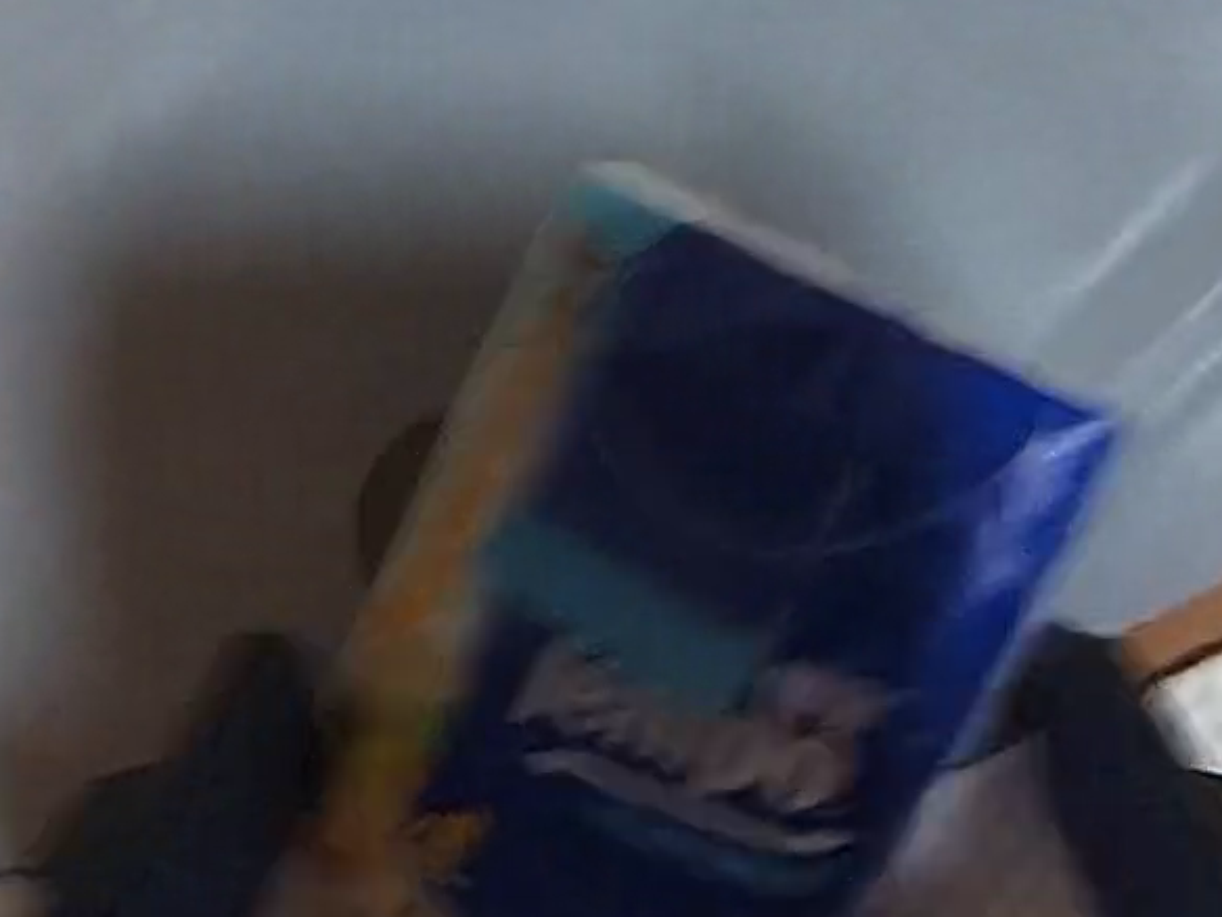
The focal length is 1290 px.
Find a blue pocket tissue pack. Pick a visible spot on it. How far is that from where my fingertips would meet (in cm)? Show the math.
Where the fingertips would meet: pixel (673, 646), depth: about 13.1 cm
Blue pocket tissue pack: pixel (727, 551), depth: about 10.0 cm
Ahead = object depth - fingertip depth = 10.0 - 13.1 = -3.1 cm
Right of the fingertips: about 0.4 cm
Down from the fingertips: about -1.6 cm
Straight-line distance = sqrt(ahead^2 + right^2 + down^2) = sqrt((-3.1)^2 + 0.4^2 + (-1.6)^2) = 3.5 cm
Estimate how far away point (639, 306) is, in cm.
10.6
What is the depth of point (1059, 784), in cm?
10.3
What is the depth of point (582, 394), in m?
0.11
